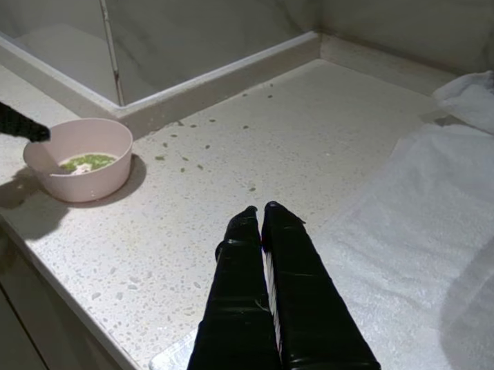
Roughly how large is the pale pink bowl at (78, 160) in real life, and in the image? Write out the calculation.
Actual size ≈ 11.8 cm
Edges: (24, 160), (130, 160)
Apparent size = 130 − 24 = 106 px
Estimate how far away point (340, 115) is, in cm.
62.8
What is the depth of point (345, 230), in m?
0.449
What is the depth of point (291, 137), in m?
0.591
